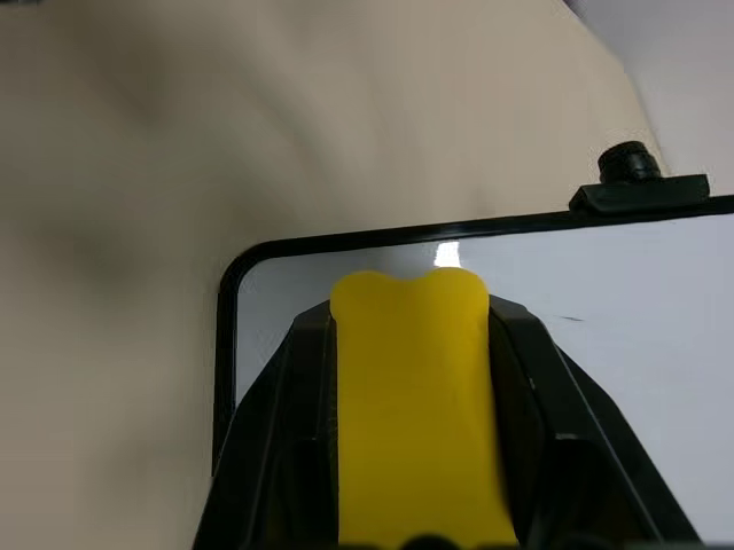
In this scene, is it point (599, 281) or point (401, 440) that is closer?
point (401, 440)

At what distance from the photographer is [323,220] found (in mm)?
151

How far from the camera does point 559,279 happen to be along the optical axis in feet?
0.352

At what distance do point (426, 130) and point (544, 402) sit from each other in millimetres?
171

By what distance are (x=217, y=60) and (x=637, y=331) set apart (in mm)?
145

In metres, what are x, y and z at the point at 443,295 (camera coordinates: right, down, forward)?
(0.015, 0.004, 0.082)

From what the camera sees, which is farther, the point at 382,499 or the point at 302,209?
the point at 302,209

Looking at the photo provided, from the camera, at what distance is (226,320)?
0.340ft

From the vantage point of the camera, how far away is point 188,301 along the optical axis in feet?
0.368

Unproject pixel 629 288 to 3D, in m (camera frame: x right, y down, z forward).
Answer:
(0.063, 0.003, 0.106)

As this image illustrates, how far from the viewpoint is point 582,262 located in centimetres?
10.9

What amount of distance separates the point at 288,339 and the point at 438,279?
30 mm

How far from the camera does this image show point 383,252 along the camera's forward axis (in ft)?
0.364

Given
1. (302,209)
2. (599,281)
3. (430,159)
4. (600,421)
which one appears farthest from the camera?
(430,159)

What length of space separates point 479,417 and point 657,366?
0.052 metres

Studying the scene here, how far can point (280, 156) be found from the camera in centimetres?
14.9

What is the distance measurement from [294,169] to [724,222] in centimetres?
12.2

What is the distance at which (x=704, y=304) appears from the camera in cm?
10.4

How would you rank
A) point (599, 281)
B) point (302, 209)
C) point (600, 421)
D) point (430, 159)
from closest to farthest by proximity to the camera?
point (600, 421)
point (599, 281)
point (302, 209)
point (430, 159)

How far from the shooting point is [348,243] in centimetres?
11.2

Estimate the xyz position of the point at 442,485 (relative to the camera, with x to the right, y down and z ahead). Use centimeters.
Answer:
(1.3, 3.3, 7.0)

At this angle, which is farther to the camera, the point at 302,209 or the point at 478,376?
the point at 302,209

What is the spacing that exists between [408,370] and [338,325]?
0.048 feet
